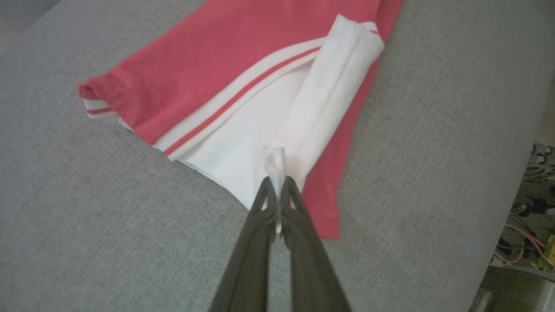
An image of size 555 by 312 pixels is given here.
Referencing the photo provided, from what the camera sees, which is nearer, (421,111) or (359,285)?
(359,285)

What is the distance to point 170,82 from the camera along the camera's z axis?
143 mm

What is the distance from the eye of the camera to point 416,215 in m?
0.160

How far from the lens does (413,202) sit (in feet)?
0.528

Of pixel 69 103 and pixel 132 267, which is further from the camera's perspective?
pixel 69 103

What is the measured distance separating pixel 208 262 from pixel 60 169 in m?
0.131

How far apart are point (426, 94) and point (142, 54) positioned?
0.221m

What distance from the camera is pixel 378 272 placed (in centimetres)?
15.0

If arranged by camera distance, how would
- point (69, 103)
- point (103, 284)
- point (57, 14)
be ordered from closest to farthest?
point (103, 284) → point (69, 103) → point (57, 14)

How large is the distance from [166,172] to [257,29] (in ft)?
0.411

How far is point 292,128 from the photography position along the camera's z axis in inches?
5.25

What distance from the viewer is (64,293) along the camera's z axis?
0.133 metres

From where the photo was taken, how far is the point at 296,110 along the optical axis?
135 mm

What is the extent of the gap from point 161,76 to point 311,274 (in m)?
0.151

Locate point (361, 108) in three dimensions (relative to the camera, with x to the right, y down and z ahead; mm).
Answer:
(66, -46, 166)

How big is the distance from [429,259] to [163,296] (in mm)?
191

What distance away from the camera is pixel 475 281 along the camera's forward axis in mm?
160

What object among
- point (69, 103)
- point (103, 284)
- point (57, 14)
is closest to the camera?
point (103, 284)

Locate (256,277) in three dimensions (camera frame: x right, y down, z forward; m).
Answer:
(-0.006, 0.032, 0.061)

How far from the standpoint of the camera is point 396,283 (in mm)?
150

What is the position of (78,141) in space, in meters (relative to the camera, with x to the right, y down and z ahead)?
(-0.151, -0.019, 0.154)

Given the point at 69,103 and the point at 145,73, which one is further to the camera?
the point at 69,103

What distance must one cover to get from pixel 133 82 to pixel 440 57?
249mm
